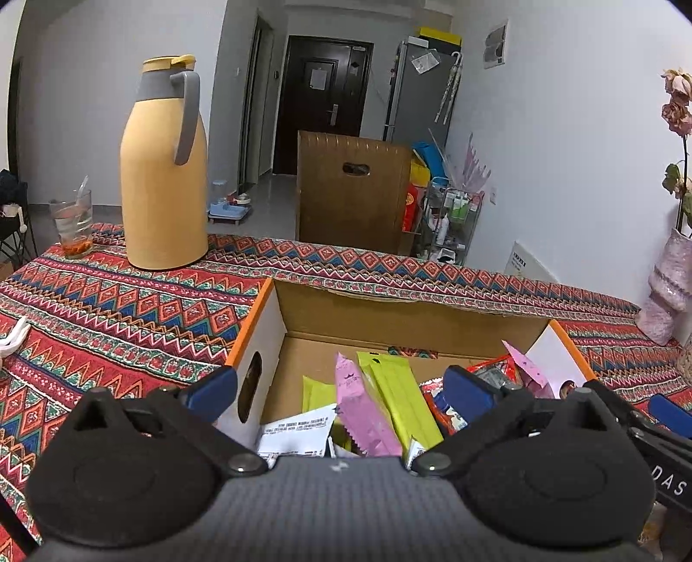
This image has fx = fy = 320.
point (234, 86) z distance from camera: 244.3 cm
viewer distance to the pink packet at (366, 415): 18.1 cm
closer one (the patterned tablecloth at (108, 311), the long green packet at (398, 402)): The long green packet
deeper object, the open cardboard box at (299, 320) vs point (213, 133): Point (213, 133)
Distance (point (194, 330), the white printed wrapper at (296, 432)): 19.2 cm
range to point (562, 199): 105.0 cm
